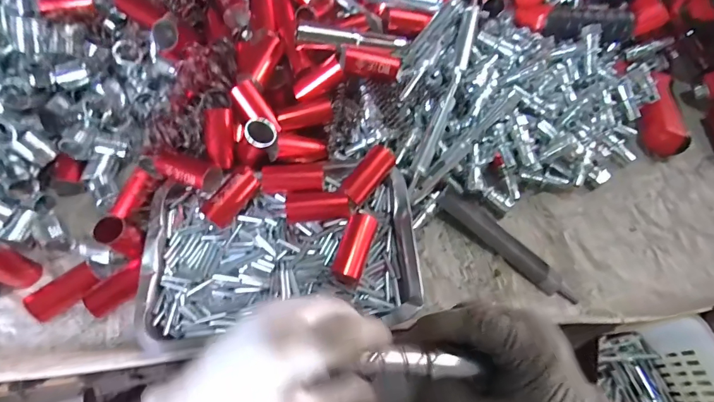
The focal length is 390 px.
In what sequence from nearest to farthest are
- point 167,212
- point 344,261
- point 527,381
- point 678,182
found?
point 527,381, point 344,261, point 167,212, point 678,182

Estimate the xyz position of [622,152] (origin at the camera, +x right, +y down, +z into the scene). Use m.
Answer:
(0.302, -0.055, 0.443)

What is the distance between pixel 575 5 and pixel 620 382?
2.246 ft

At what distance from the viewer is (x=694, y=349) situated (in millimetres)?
680

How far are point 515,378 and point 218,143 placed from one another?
1.108ft

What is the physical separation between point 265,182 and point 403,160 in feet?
0.485

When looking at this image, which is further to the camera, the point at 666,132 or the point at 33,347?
the point at 666,132

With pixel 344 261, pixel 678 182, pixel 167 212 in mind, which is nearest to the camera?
pixel 344 261

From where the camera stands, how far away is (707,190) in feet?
1.432

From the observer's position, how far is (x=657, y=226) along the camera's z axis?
41.9 cm

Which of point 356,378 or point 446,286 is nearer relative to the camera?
point 356,378

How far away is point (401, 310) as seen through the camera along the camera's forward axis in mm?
345

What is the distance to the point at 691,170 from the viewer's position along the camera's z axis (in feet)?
1.466

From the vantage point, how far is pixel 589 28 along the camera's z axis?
43.3 centimetres

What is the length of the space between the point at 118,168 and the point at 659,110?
62.2cm

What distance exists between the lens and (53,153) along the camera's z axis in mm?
414

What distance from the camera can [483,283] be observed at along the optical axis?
0.386 m

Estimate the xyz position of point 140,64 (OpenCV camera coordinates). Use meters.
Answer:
(-0.246, -0.155, 0.444)

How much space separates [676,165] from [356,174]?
0.383 metres

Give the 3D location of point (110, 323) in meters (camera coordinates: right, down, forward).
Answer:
(-0.233, 0.116, 0.369)

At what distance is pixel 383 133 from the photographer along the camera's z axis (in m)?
0.418

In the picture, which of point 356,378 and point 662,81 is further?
point 662,81

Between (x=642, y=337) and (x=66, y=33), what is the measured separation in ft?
3.447
